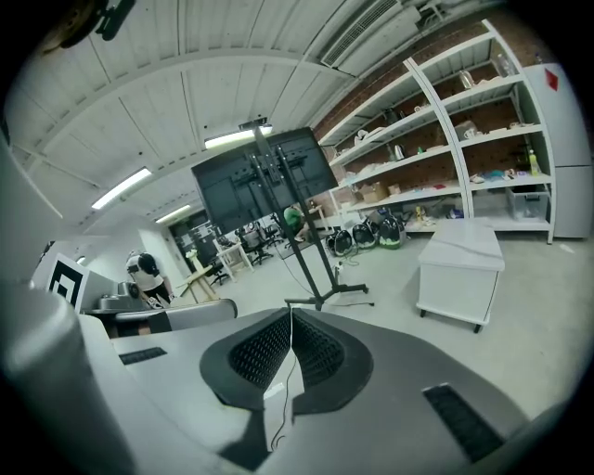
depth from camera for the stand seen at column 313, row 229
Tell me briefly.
About 3.9 feet from the camera.
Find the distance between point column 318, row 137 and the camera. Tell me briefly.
9.5 feet.
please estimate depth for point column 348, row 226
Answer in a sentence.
It's 9.9 feet away.
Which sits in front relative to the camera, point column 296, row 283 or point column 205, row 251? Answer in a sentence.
Point column 296, row 283 is nearer.
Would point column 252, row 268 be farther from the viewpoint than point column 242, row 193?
yes
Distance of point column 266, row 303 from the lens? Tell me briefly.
Around 5.9 feet.
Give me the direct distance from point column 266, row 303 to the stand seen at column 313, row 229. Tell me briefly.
roughly 4.1 feet
